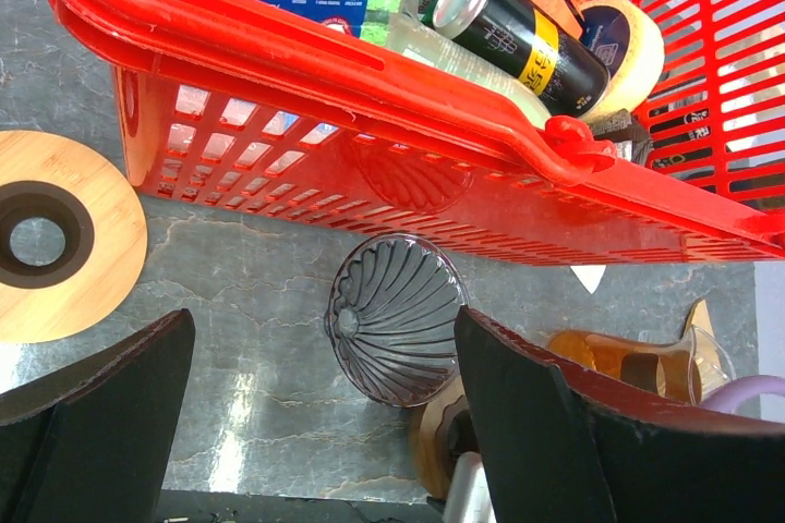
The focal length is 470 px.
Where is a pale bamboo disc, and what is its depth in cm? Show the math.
Location: (9, 177)
Endpoints: (19, 131), (19, 342)
Apparent size = 342 − 131 = 211 px
Real size ≈ 11.7 cm
Depth = focal length × real size ÷ apparent size = 470 × 11.7 ÷ 211 = 26.1 cm
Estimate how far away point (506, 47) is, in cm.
33.9
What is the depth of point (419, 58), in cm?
30.4
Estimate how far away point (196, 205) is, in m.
0.33
